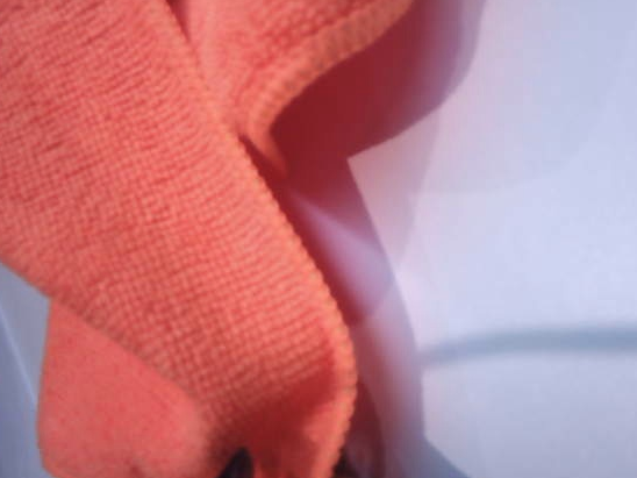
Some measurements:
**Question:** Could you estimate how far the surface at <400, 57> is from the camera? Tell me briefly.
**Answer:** From where the picture was taken, the surface at <400, 57> is about 0.101 meters away.

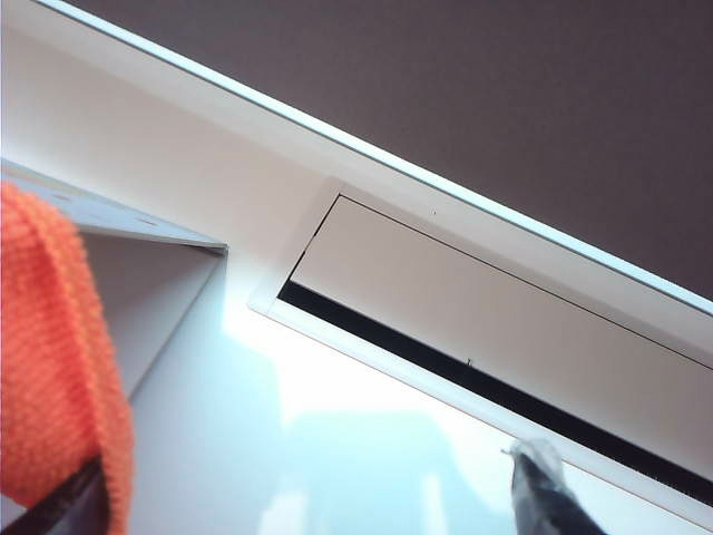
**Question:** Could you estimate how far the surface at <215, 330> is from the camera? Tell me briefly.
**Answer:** From where the picture was taken, the surface at <215, 330> is about 0.284 meters away.

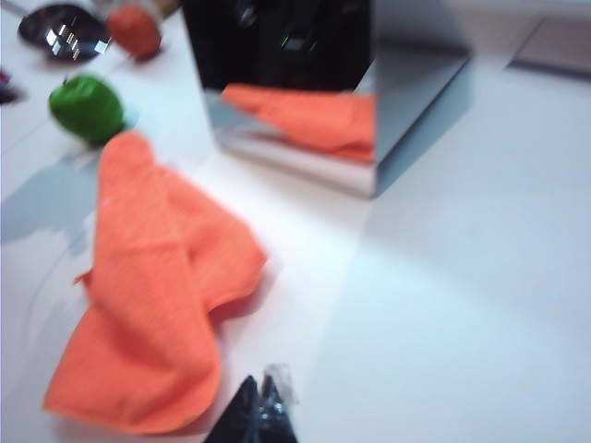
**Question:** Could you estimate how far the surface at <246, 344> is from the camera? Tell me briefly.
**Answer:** From where the picture was taken, the surface at <246, 344> is about 0.310 meters away.

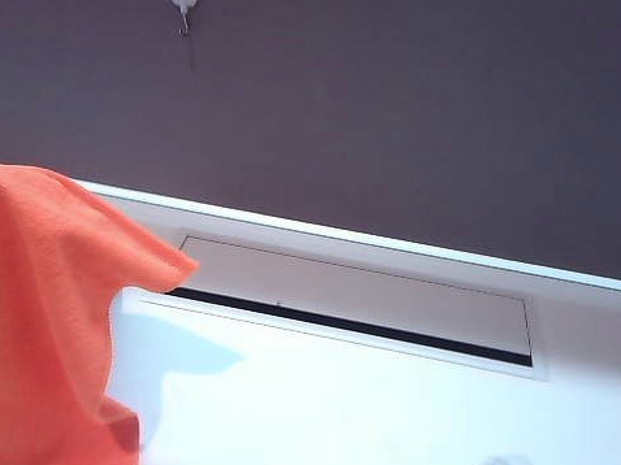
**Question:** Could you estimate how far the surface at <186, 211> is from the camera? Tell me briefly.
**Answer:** From where the picture was taken, the surface at <186, 211> is about 0.690 meters away.

